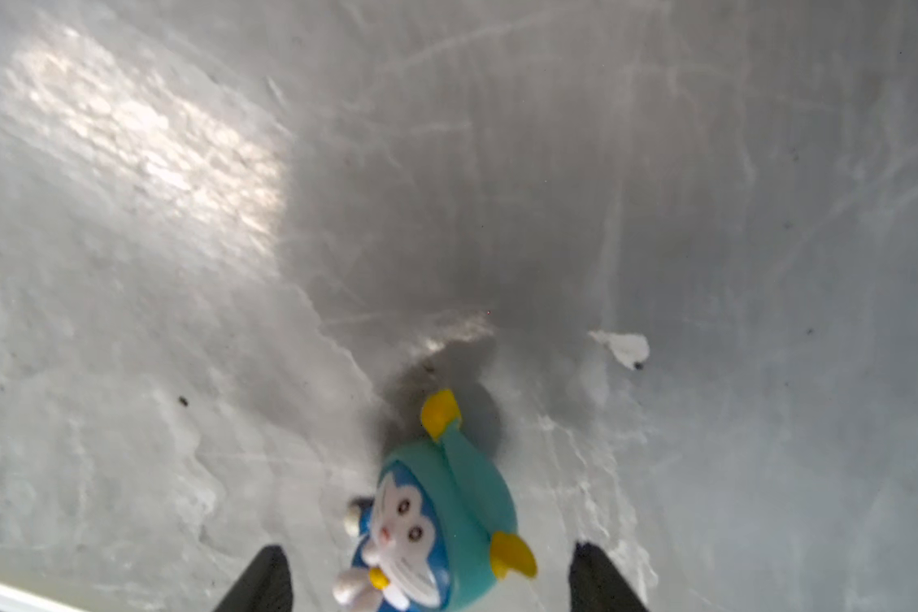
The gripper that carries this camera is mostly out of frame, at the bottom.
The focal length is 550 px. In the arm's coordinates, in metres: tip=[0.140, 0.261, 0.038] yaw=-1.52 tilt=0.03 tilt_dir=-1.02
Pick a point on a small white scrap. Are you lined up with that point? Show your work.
Small white scrap: at (629, 346)
Where the gripper would land: (434, 561)
Offset right in the image ≈ 0.040 m
Offset up in the image ≈ 0.026 m
Image right, in the arm's axes = (cos(yaw), sin(yaw)) = (cos(-1.52), sin(-1.52)) = (0.051, -0.999)
Image up, in the arm's axes = (-sin(yaw), cos(yaw)) = (0.999, 0.051)
Move = offset right × image right + offset up × image up = 0.040 × (0.051, -0.999) + 0.026 × (0.999, 0.051) = (0.028, -0.039) m
Goal = tip + move = (0.140, 0.261) + (0.028, -0.039) = (0.168, 0.222) m
Distance to move = √(0.028² + (-0.039)²) = 0.048 m
Lined up (within 0.02 m)? 0.048 ≥ 0.02, so no
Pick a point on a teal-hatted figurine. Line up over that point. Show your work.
Teal-hatted figurine: at (440, 546)
Where the gripper would land: (434, 561)
Offset right in the image ≈ 0.001 m
Offset up in the image ≈ 0.001 m
Image right, in the arm's axes = (cos(yaw), sin(yaw)) = (cos(-1.52), sin(-1.52)) = (0.051, -0.999)
Image up, in the arm's axes = (-sin(yaw), cos(yaw)) = (0.999, 0.051)
Move = offset right × image right + offset up × image up = 0.001 × (0.051, -0.999) + 0.001 × (0.999, 0.051) = (0.001, -0.001) m
Goal = tip + move = (0.140, 0.261) + (0.001, -0.001) = (0.141, 0.260) m
Distance to move = √(0.001² + (-0.001)²) = 0.001 m
Lined up before moving (within 0.02 m)? 0.001 < 0.02, so yes
